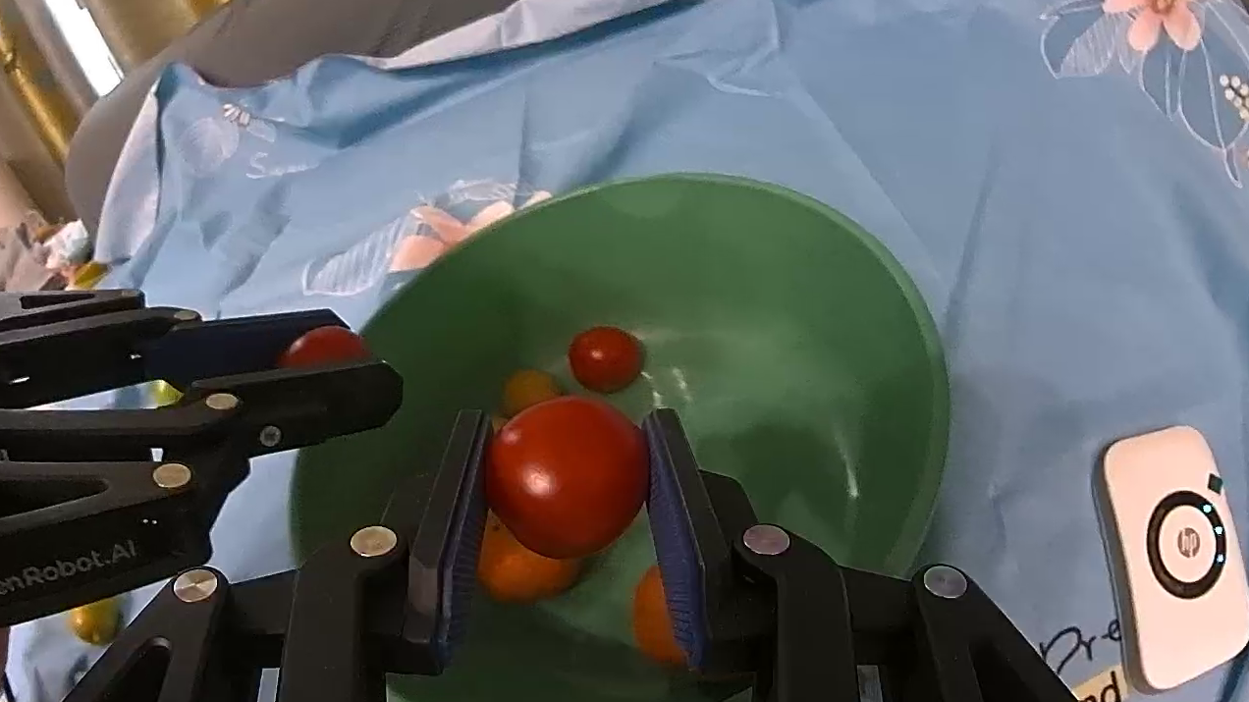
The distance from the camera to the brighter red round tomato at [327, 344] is 150mm.
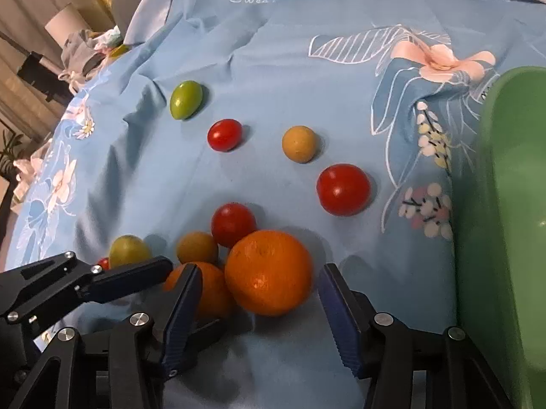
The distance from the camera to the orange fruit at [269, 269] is 117mm.
